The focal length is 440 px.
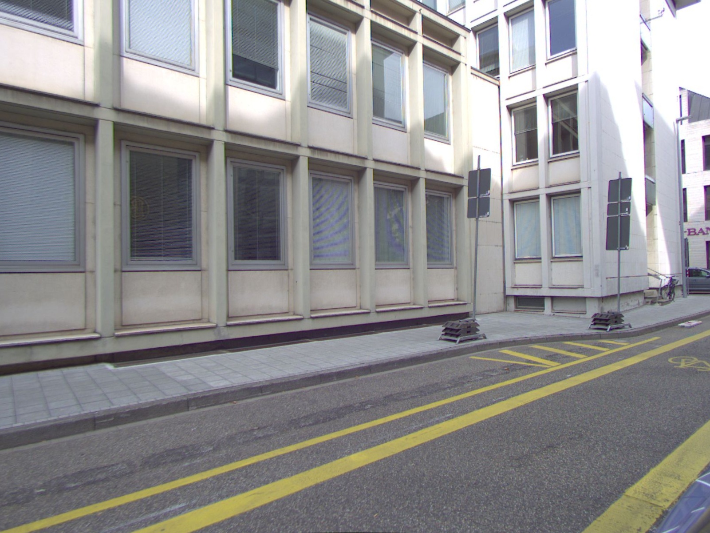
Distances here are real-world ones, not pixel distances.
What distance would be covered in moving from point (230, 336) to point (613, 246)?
10.2 meters

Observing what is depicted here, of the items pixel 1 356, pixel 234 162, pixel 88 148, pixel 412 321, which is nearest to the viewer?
pixel 1 356

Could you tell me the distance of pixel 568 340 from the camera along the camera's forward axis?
1006 centimetres

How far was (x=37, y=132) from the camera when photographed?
7.01m

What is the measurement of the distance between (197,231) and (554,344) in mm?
7839

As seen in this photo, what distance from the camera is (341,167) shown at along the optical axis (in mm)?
10847

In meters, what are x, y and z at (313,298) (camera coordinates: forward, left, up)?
(10.25, 0.95, -0.72)

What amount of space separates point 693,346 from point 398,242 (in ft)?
23.1

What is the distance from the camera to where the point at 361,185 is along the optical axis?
11119mm

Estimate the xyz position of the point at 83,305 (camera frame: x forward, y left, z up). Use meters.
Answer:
(7.38, 4.53, -0.62)

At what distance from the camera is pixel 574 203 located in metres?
14.1

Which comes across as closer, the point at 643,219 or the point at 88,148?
the point at 88,148

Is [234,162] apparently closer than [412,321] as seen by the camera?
Yes

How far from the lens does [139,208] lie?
42.7 feet

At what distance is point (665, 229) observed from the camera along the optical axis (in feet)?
62.8

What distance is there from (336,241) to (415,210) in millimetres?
2835

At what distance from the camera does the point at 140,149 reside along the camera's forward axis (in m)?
7.98

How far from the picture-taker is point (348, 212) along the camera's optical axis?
1104 centimetres

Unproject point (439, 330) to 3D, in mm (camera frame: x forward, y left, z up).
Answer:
(10683, -2038, -1480)

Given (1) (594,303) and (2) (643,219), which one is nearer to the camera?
(1) (594,303)

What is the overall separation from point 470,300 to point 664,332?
485cm

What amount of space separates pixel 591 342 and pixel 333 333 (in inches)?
224

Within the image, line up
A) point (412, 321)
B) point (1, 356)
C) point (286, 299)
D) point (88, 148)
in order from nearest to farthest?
point (1, 356)
point (88, 148)
point (286, 299)
point (412, 321)
